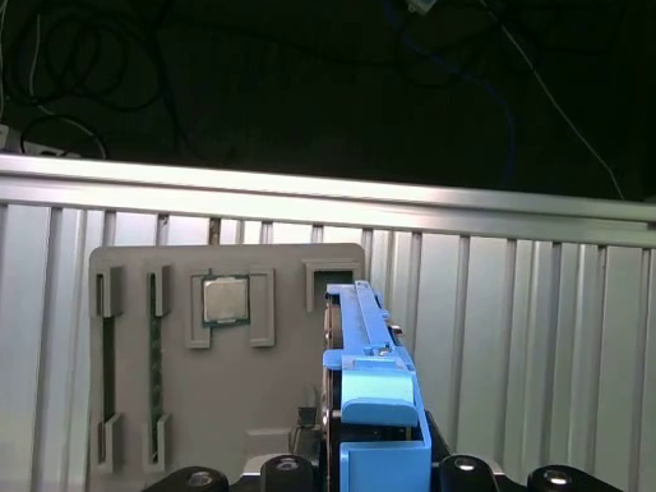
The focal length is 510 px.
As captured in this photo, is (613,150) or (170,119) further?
(613,150)

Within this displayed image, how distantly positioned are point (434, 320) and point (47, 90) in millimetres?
1180

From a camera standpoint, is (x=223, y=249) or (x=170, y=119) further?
(x=170, y=119)

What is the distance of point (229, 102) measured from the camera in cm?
123.5

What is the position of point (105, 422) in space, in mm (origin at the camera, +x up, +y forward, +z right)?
(-126, 367, -160)

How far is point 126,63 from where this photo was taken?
1.217 m

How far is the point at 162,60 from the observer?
1.222 meters

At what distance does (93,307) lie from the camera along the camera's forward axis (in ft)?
1.183

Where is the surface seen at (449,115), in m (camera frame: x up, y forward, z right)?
(0.334, 1.280, 0.313)

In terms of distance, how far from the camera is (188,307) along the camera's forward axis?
0.377m

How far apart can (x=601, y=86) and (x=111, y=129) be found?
1.261 metres

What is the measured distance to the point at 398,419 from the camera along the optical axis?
0.116 meters

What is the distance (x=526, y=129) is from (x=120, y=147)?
1022 mm

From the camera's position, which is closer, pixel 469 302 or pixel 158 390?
pixel 158 390

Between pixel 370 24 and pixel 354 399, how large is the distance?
1.289 meters

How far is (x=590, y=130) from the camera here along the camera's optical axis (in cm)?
130.8

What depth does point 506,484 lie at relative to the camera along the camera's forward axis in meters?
0.110

